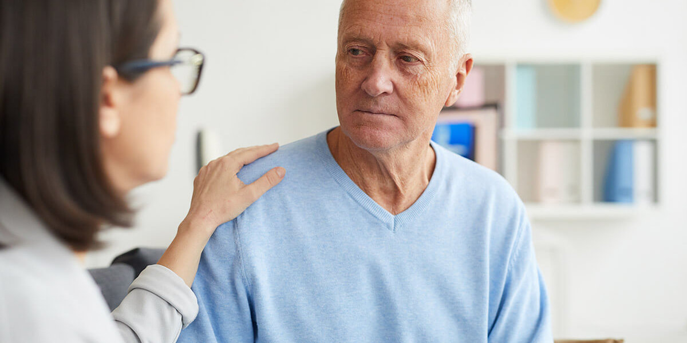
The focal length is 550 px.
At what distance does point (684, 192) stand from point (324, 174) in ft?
10.5

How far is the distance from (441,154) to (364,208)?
0.87ft

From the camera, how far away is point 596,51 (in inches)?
135

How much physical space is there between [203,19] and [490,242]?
275 centimetres

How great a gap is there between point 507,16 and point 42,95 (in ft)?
10.8

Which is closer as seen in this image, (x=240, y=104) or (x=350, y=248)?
(x=350, y=248)

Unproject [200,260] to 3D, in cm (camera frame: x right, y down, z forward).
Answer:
(-27, 17, 103)

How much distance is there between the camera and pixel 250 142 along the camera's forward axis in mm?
3488

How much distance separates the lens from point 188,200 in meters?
3.48

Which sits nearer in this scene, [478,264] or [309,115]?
[478,264]

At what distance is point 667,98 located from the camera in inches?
137

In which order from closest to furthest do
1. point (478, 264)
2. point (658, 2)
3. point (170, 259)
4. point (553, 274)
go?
point (170, 259), point (478, 264), point (553, 274), point (658, 2)

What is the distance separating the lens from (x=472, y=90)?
9.95ft

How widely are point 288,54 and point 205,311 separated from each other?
2648 mm

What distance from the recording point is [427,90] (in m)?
1.10

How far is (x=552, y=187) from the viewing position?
308 centimetres

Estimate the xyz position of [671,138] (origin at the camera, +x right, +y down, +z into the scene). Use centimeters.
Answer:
(206, -21, 348)

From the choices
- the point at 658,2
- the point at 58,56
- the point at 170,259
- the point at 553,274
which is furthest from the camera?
the point at 658,2

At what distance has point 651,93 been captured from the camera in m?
3.09

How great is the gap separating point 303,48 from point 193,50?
9.08 feet

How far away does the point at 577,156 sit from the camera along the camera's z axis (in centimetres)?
309

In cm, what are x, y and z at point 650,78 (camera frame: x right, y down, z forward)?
(172, -52, 309)

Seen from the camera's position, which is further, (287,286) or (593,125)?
(593,125)
